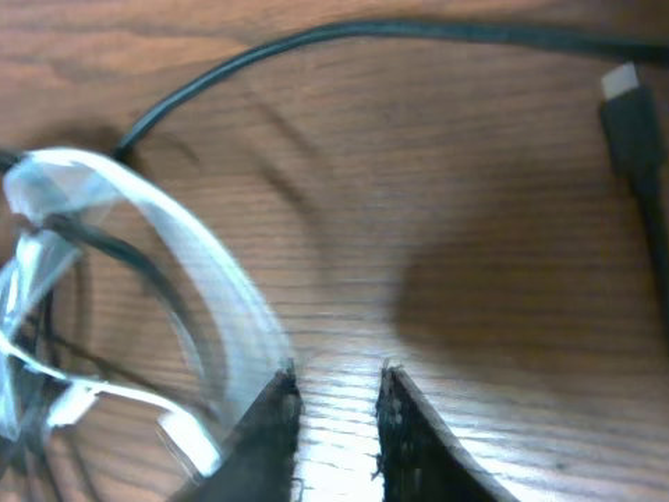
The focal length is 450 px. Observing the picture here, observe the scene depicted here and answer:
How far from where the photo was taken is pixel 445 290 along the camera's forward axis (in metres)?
0.133

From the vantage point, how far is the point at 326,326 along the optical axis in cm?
14.5

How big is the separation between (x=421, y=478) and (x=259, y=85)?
13.8 centimetres

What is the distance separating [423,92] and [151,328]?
0.412 feet

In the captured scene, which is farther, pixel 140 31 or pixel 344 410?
pixel 140 31

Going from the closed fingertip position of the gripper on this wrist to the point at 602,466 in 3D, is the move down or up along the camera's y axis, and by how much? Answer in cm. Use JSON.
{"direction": "down", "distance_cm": 2.2}

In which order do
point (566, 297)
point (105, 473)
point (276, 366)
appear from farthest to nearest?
point (105, 473) → point (276, 366) → point (566, 297)

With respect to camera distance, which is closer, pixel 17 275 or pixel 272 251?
pixel 272 251

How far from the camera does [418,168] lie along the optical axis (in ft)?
0.452

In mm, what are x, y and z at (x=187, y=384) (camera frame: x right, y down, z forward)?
(-52, 47, 160)

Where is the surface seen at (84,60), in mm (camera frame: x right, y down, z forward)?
(-106, -81, 188)

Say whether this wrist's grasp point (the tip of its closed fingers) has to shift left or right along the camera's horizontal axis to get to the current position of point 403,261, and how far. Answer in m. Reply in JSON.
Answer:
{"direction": "right", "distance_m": 0.022}

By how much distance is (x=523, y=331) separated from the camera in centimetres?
12.6

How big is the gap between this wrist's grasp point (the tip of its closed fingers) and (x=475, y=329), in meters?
0.056

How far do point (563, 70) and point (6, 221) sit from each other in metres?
0.226

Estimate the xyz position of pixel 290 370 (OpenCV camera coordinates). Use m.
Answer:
(-0.014, 0.039, 0.149)

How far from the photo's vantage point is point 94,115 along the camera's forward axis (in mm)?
184

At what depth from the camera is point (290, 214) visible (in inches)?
5.97

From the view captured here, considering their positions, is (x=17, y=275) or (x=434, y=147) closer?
(x=434, y=147)

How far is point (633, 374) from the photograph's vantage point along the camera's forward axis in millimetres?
116

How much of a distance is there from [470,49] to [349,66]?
1.50 inches

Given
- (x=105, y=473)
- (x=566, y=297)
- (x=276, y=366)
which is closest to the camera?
(x=566, y=297)

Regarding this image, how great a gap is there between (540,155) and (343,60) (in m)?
0.069

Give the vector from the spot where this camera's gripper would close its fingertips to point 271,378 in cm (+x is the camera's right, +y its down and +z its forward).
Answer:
(-2.0, 0.8, 5.4)

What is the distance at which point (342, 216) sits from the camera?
0.477ft

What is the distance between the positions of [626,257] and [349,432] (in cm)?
9.3

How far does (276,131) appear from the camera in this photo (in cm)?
15.5
